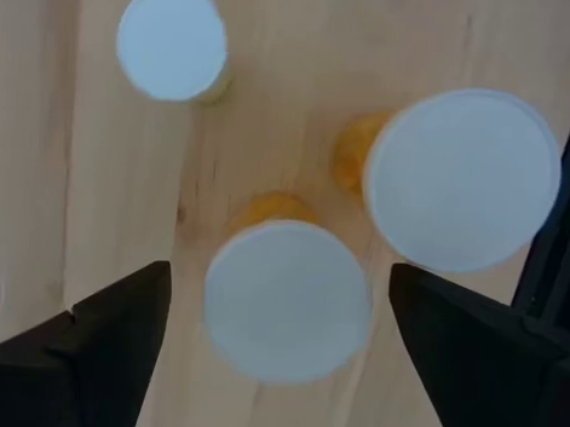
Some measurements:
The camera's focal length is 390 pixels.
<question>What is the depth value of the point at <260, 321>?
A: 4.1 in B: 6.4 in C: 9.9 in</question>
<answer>A</answer>
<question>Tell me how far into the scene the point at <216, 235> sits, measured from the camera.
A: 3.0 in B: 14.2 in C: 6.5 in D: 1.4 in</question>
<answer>C</answer>
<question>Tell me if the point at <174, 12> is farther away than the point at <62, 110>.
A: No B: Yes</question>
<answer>A</answer>
